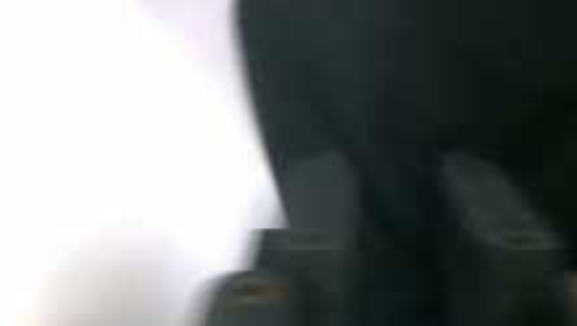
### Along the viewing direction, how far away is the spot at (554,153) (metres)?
~0.12 metres

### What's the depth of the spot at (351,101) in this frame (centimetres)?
~13 centimetres

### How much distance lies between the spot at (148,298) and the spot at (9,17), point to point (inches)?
~3 inches

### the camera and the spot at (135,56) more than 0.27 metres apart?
No

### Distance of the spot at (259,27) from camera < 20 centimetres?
Yes

